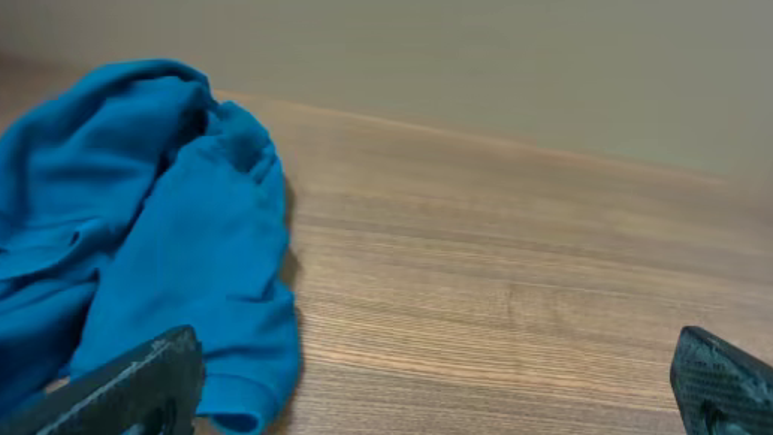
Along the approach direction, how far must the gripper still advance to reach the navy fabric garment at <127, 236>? About 180 millimeters along the axis.
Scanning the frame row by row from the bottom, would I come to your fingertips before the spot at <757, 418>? No.
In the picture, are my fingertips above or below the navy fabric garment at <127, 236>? In the picture, the fingertips are below the navy fabric garment at <127, 236>.
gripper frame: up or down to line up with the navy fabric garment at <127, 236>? To aim directly at the navy fabric garment at <127, 236>, the end effector must shift, in its own frame, down.
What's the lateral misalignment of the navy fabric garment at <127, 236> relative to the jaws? For the navy fabric garment at <127, 236>: 194 millimeters to the left.
